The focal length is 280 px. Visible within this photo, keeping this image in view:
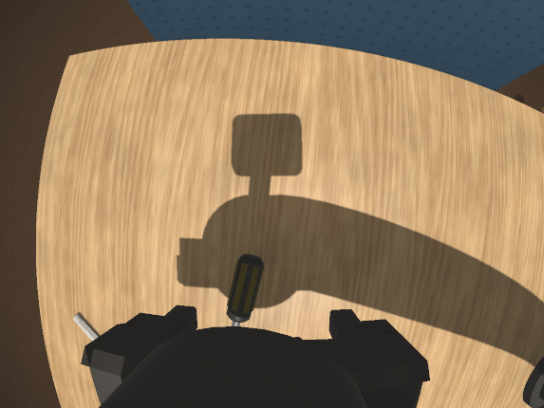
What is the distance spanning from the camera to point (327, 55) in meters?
0.21

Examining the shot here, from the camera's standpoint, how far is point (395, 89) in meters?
0.21

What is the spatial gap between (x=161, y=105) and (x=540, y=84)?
2.17 meters

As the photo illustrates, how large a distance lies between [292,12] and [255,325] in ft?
1.35

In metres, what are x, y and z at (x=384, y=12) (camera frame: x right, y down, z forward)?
(0.156, -0.273, 0.305)

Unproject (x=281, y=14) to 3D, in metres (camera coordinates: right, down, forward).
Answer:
(0.012, -0.288, 0.352)

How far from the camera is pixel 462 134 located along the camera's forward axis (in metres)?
0.21

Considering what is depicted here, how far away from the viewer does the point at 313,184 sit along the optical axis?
21.2cm

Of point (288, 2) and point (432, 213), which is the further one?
point (288, 2)

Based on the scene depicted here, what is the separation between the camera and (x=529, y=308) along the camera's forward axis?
199 mm

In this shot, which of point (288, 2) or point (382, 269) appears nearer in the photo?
point (382, 269)

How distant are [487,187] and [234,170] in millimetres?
233

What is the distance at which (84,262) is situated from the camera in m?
0.22

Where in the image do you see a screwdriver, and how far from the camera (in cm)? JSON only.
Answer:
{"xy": [244, 288], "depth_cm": 19.3}

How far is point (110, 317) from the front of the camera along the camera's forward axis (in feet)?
0.71

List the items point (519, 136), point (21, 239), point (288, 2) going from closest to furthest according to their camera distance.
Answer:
point (519, 136) < point (288, 2) < point (21, 239)

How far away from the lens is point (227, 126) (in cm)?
21.6

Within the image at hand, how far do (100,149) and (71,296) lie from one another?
0.15 meters
